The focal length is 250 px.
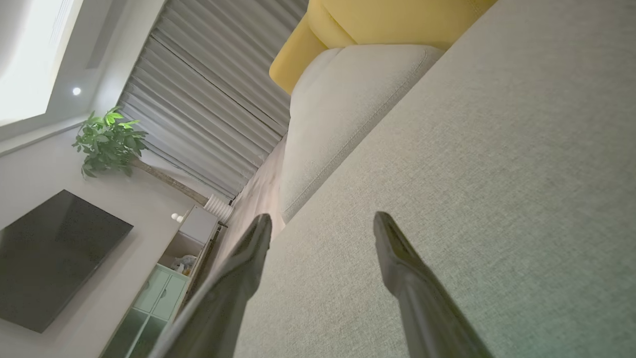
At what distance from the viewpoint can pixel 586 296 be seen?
105mm

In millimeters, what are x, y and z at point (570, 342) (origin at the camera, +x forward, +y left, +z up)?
(100, -113, -72)

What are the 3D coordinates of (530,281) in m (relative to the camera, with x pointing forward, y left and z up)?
(0.124, -0.111, -0.053)

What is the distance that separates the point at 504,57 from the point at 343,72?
75.7 centimetres

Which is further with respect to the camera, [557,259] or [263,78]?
[263,78]

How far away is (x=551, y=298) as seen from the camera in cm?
11.4

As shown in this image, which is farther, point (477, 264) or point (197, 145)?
point (197, 145)

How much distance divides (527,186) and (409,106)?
224mm

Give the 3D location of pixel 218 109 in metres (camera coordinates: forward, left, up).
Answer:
(3.590, 1.370, 0.953)

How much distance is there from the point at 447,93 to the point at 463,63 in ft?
0.169

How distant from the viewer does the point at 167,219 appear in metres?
3.029

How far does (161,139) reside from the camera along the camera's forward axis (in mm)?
3712

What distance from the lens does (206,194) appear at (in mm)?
3774

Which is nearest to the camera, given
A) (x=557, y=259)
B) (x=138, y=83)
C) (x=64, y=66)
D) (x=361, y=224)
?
(x=557, y=259)

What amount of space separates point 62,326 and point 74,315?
0.102 metres

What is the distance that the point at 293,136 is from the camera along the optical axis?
992 millimetres

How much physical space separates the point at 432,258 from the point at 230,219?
340.2 centimetres

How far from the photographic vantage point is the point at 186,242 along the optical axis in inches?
104.70

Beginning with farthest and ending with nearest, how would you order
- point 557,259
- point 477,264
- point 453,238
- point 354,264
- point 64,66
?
1. point 64,66
2. point 354,264
3. point 453,238
4. point 477,264
5. point 557,259

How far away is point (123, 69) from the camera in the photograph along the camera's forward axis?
3237mm

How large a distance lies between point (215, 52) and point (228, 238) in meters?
2.339

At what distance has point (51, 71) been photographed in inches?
98.06
